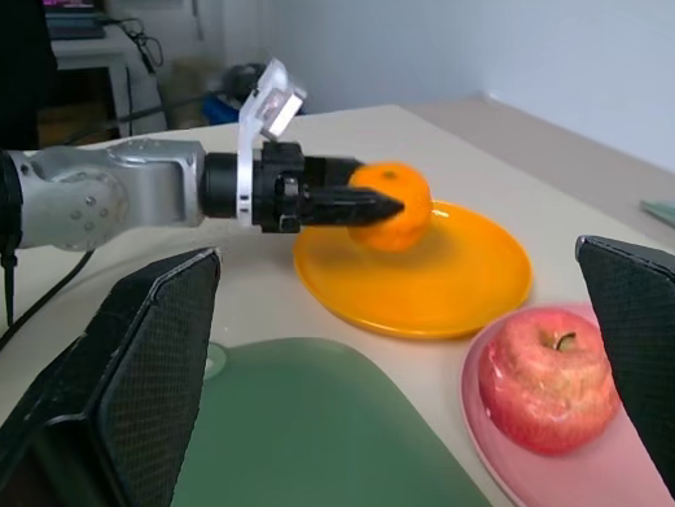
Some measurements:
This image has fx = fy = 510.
Looking at this photo, what's the depth of the surface at (249, 170)? About 34.5 centimetres.
Looking at this photo, what's the depth of the surface at (450, 270)? About 44.2 centimetres.
Looking at this photo, what's the depth of the surface at (465, 409)? About 30.6 centimetres.
